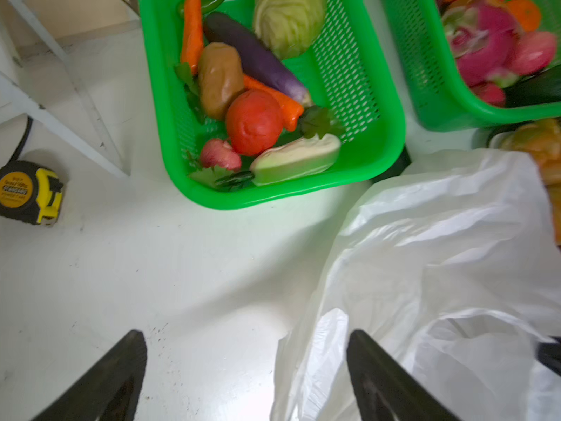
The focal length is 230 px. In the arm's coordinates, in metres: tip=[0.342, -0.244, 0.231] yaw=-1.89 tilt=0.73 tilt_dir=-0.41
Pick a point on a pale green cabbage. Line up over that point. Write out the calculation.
Pale green cabbage: at (286, 21)
Spot straight below the gripper: (231, 299)
Error right in the picture ≈ 0.064 m
Error up in the picture ≈ 0.320 m
Picture right, in the arm's axes = (cos(yaw), sin(yaw)) = (cos(-1.89), sin(-1.89)) = (-0.314, -0.949)
Picture up, in the arm's axes = (-sin(yaw), cos(yaw)) = (0.949, -0.314)
Move = error right × picture right + error up × picture up = 0.064 × (-0.314, -0.949) + 0.320 × (0.949, -0.314) = (0.284, -0.161) m
New position = tip + move = (0.342, -0.244) + (0.284, -0.161) = (0.626, -0.405) m
Distance to move = √(0.284² + (-0.161)²) = 0.326 m
Already lined up (within 0.02 m)? 0.326 ≥ 0.02, so no
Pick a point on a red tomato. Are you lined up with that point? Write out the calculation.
Red tomato: at (254, 120)
Spot straight below the gripper: (231, 299)
Error right in the picture ≈ 0.022 m
Error up in the picture ≈ 0.193 m
Picture right, in the arm's axes = (cos(yaw), sin(yaw)) = (cos(-1.89), sin(-1.89)) = (-0.314, -0.949)
Picture up, in the arm's axes = (-sin(yaw), cos(yaw)) = (0.949, -0.314)
Move = error right × picture right + error up × picture up = 0.022 × (-0.314, -0.949) + 0.193 × (0.949, -0.314) = (0.176, -0.081) m
New position = tip + move = (0.342, -0.244) + (0.176, -0.081) = (0.518, -0.325) m
Distance to move = √(0.176² + (-0.081)²) = 0.194 m
Lined up (within 0.02 m)? 0.194 ≥ 0.02, so no
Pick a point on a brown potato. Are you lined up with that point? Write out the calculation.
Brown potato: at (221, 73)
Spot straight below the gripper: (231, 299)
Error right in the picture ≈ -0.018 m
Error up in the picture ≈ 0.258 m
Picture right, in the arm's axes = (cos(yaw), sin(yaw)) = (cos(-1.89), sin(-1.89)) = (-0.314, -0.949)
Picture up, in the arm's axes = (-sin(yaw), cos(yaw)) = (0.949, -0.314)
Move = error right × picture right + error up × picture up = -0.018 × (-0.314, -0.949) + 0.258 × (0.949, -0.314) = (0.250, -0.064) m
New position = tip + move = (0.342, -0.244) + (0.250, -0.064) = (0.592, -0.308) m
Distance to move = √(0.250² + (-0.064)²) = 0.258 m
Lined up (within 0.02 m)? 0.258 ≥ 0.02, so no
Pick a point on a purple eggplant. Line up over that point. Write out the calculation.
Purple eggplant: at (261, 65)
Spot straight below the gripper: (231, 299)
Error right in the picture ≈ 0.036 m
Error up in the picture ≈ 0.291 m
Picture right, in the arm's axes = (cos(yaw), sin(yaw)) = (cos(-1.89), sin(-1.89)) = (-0.314, -0.949)
Picture up, in the arm's axes = (-sin(yaw), cos(yaw)) = (0.949, -0.314)
Move = error right × picture right + error up × picture up = 0.036 × (-0.314, -0.949) + 0.291 × (0.949, -0.314) = (0.265, -0.126) m
New position = tip + move = (0.342, -0.244) + (0.265, -0.126) = (0.607, -0.370) m
Distance to move = √(0.265² + (-0.126)²) = 0.293 m
Already lined up (within 0.02 m)? 0.293 ≥ 0.02, so no
